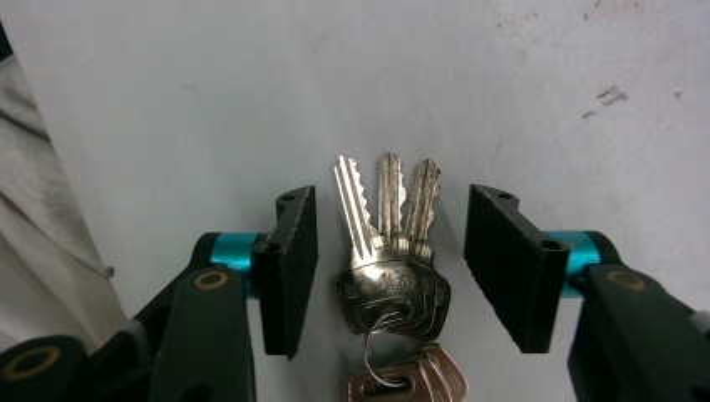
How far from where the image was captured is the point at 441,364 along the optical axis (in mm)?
104

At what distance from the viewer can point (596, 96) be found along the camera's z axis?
11.5cm

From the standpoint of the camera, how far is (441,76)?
0.115 metres

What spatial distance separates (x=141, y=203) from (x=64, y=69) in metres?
0.049

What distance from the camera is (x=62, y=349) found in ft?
0.164

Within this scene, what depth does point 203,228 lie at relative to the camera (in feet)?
0.363

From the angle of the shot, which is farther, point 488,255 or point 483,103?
point 483,103

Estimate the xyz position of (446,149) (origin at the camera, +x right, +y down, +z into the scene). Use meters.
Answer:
(0.028, -0.016, 0.113)

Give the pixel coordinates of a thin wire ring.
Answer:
(380,369)

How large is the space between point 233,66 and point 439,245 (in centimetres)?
8.5

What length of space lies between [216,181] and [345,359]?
0.066 m

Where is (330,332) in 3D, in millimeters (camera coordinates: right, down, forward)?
(-7, 40, 109)

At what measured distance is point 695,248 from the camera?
11.2 cm

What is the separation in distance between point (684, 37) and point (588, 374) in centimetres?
11.9

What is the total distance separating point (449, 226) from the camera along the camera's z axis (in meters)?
0.112

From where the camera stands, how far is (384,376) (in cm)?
10.2

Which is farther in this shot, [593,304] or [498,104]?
[498,104]

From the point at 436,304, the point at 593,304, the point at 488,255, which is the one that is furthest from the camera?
the point at 436,304
